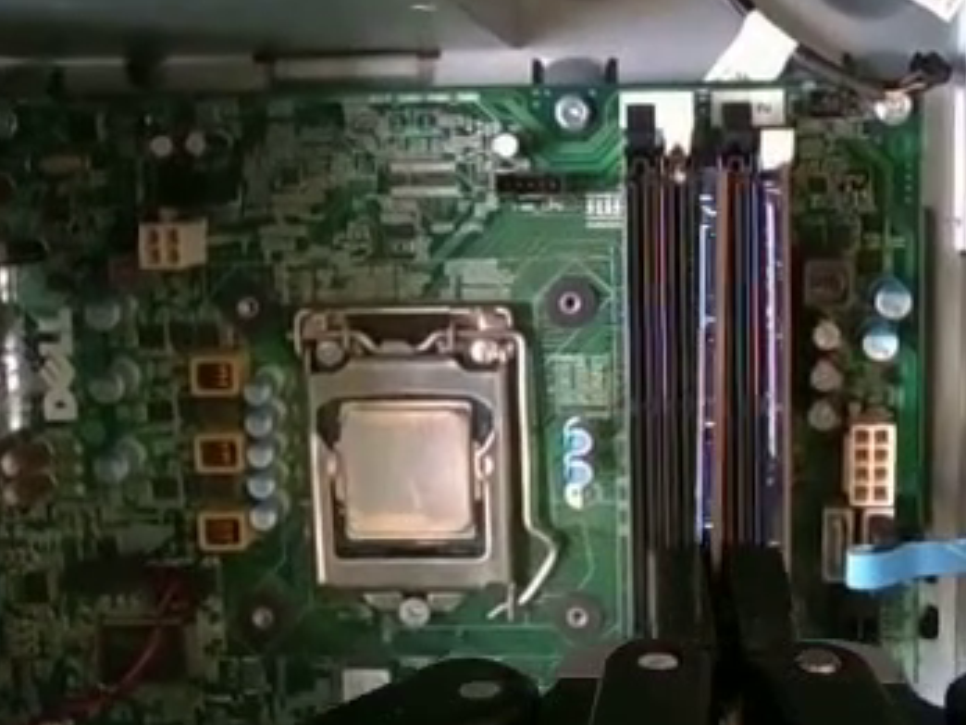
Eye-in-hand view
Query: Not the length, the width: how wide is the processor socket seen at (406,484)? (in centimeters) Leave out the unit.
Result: 5.0
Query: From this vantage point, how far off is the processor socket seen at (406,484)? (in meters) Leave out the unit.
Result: 0.253
